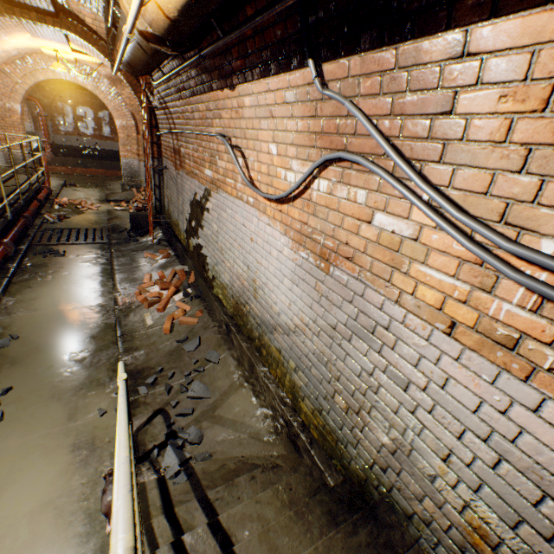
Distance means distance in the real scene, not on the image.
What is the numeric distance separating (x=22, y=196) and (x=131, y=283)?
3.99 metres

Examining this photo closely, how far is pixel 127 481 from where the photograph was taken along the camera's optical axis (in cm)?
78

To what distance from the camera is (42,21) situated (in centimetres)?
561

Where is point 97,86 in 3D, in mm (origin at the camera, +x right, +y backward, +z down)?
(-7001, -10797, -7406)

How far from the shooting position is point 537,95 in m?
0.90

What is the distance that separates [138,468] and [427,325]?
280 centimetres

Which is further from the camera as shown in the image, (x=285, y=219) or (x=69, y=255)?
(x=69, y=255)

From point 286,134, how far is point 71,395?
376 cm

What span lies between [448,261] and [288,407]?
2087mm

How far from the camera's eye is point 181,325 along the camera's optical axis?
4352 mm

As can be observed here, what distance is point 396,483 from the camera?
173 centimetres

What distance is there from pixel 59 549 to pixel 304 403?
2.17 m

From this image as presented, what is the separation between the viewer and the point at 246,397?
3.09 metres

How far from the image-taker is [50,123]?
69.6 ft

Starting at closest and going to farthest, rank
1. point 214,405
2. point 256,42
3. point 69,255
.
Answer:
point 256,42, point 214,405, point 69,255

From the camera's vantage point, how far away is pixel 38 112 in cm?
1080

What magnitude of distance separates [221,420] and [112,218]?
342 inches

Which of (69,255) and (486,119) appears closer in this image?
(486,119)

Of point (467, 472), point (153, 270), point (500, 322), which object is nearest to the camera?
point (500, 322)

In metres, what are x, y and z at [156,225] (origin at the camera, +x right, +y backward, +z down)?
(-3.56, -8.16, -1.52)

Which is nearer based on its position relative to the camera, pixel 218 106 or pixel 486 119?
pixel 486 119

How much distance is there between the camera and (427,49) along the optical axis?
3.71 ft

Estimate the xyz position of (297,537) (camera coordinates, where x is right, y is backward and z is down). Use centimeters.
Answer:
(13, -173, 162)
